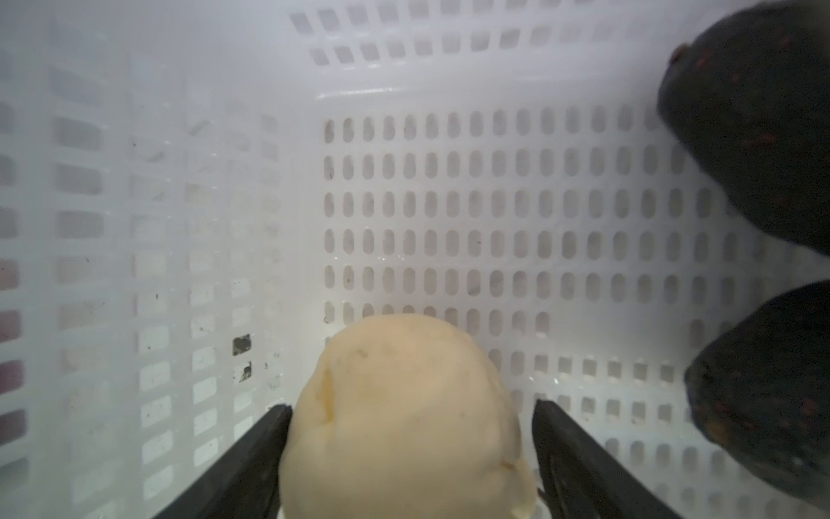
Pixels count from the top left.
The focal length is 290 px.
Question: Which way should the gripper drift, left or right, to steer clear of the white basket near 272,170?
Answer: Right.

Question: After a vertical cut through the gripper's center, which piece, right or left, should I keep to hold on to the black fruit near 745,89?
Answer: Right.

